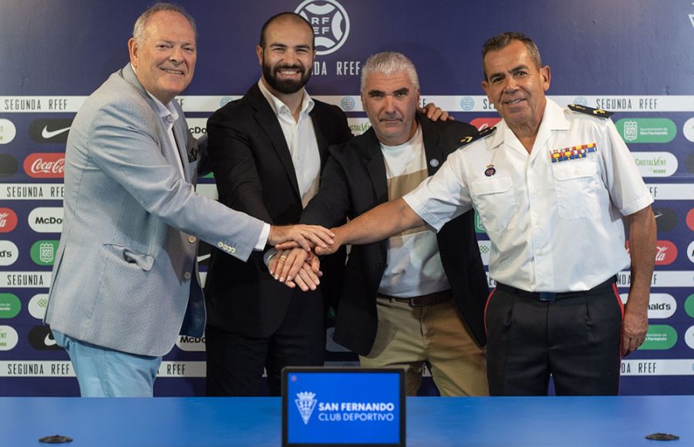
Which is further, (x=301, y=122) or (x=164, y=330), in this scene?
(x=301, y=122)

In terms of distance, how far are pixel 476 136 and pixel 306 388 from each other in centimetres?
156

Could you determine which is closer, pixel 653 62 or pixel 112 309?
pixel 112 309

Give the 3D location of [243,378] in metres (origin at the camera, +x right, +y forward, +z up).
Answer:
(-0.42, 3.06, -0.62)

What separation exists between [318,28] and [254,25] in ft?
0.94

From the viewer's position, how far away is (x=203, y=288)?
3348 mm

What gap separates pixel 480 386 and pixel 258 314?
96 cm

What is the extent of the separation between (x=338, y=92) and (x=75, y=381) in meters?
1.85

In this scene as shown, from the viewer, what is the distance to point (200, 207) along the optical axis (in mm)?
2545

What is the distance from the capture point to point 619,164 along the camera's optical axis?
8.49 feet

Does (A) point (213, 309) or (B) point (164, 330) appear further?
(A) point (213, 309)

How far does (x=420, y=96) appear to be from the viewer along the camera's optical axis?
3482mm

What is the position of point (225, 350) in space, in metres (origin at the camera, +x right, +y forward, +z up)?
(-0.49, 3.07, -0.51)

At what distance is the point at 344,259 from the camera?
130 inches

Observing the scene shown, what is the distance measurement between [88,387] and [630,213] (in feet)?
6.26

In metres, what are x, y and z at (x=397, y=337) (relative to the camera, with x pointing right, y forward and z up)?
(0.21, 3.10, -0.46)

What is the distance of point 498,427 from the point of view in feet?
5.62

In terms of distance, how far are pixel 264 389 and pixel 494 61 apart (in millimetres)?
1846

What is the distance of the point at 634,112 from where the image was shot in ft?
11.5

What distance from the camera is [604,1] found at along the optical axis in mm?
3479

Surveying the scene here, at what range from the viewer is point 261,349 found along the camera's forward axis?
10.1ft
